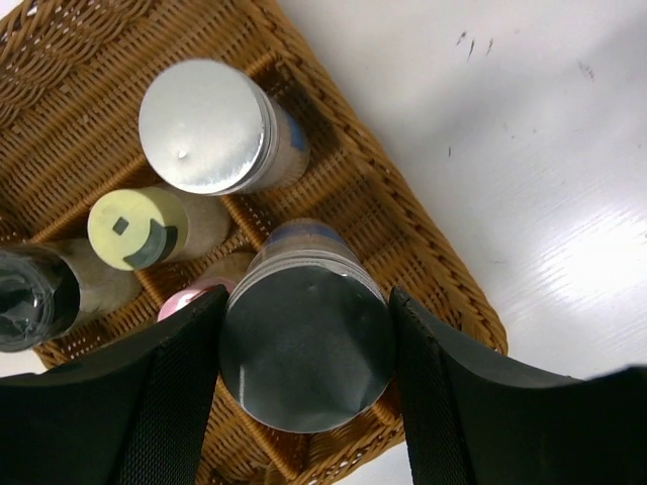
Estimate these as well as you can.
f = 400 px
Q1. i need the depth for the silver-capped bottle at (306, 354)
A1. 12.4 centimeters.

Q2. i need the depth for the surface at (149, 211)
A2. 22.3 centimeters.

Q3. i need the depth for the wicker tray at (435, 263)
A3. 26.9 centimeters.

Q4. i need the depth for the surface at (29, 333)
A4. 23.4 centimeters.

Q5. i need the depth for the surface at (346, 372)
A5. 12.5 centimeters.

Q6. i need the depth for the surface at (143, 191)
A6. 22.8 centimeters.

